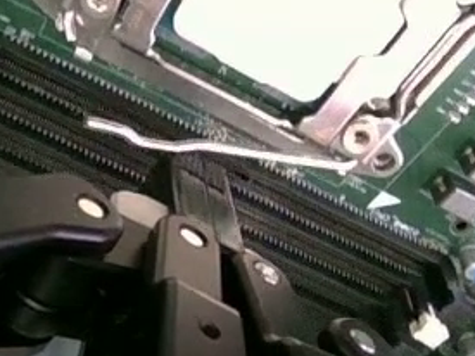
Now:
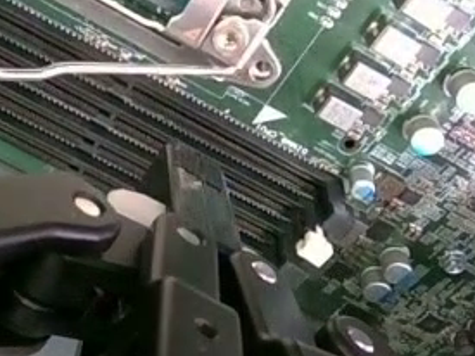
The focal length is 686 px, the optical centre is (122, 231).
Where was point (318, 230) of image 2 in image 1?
[430, 310]
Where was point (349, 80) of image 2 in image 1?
out of view
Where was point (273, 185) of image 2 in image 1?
[380, 264]
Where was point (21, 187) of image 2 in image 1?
on the gripper
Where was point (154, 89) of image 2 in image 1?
[273, 180]
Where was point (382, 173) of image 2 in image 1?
out of view
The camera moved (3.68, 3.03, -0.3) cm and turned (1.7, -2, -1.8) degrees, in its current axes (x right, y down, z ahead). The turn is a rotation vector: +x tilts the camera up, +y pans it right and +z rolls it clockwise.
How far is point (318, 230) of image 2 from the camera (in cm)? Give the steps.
In image 1: (430, 310)
Lens distortion: small
Corrected for the turn = (430, 310) rotated by (-1.7, 2, 1.8) degrees = (458, 342)
Shift in x = 458 − 318 = 140 px
Pixels from centre = 458 − 122 = 336 px
Depth = (focal length × move right − pixels from centre × move ahead) ÷ shift = (686 × 3.68 − 336 × (-0.3)) ÷ 140 = (2524.48 − (-100.8)) ÷ 140 = 2625.28 ÷ 140 = 18.8 cm
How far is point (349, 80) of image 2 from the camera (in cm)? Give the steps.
In image 1: out of view, so can't triangulate
Depth by eye ≈ 16.5 cm
